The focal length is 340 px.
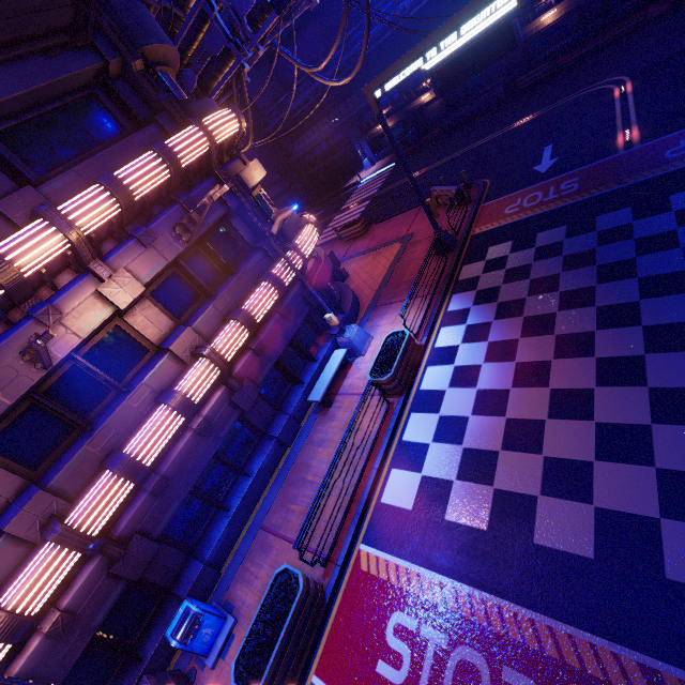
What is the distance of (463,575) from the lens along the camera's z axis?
6816mm

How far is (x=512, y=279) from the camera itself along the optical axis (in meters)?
12.1

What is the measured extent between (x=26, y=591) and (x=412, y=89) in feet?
132

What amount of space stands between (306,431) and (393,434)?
11.9 ft

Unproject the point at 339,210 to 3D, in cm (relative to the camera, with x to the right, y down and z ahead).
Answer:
(-26, -1303, 3375)

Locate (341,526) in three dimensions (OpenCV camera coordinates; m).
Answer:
(-0.01, 4.77, 8.90)

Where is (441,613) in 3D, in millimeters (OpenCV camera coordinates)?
(1906, 5223, 6594)

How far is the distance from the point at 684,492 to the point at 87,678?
13541mm

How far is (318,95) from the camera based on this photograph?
3444 centimetres

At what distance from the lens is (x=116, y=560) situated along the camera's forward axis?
820 cm

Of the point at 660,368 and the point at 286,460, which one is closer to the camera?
the point at 660,368

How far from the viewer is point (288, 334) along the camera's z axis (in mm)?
13016

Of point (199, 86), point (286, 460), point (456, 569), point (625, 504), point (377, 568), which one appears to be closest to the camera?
point (625, 504)

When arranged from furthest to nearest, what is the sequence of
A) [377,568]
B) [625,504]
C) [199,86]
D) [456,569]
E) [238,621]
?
[199,86]
[238,621]
[377,568]
[456,569]
[625,504]

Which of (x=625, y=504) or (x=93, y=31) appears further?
(x=93, y=31)

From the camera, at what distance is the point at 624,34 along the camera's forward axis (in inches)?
858

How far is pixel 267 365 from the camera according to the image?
12.2 m

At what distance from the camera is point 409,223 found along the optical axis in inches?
811

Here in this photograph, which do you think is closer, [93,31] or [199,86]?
[93,31]

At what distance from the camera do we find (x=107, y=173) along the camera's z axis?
844cm

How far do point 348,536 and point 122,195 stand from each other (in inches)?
403

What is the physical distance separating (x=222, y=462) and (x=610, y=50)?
32.4m

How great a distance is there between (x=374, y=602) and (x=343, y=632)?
91cm
